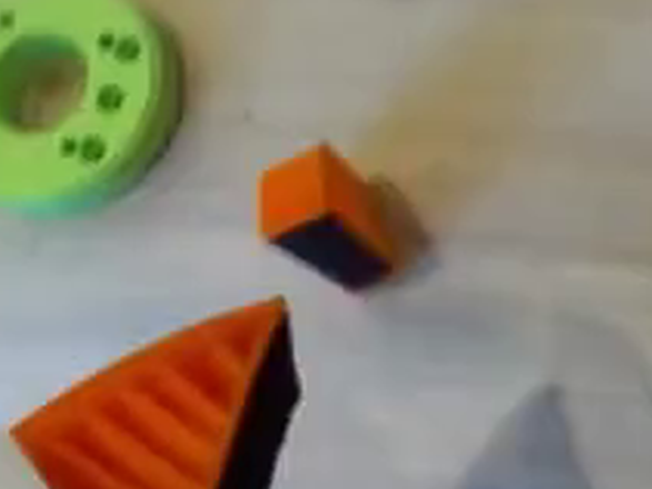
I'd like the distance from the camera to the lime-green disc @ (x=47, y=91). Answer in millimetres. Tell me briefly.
From where the picture was taken, the lime-green disc @ (x=47, y=91) is about 438 millimetres away.
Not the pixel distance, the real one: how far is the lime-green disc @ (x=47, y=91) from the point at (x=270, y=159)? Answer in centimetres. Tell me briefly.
The straight-line distance between the lime-green disc @ (x=47, y=91) and the point at (x=270, y=159) is 8.8 centimetres.
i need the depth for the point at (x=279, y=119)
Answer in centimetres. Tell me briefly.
The point at (x=279, y=119) is at a depth of 41.5 centimetres.
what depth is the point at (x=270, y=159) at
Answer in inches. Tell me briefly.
The point at (x=270, y=159) is at a depth of 16.2 inches.
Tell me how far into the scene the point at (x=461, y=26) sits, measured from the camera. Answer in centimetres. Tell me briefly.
In this image, the depth of the point at (x=461, y=26) is roughly 40.2 centimetres.
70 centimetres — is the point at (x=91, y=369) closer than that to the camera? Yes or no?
yes
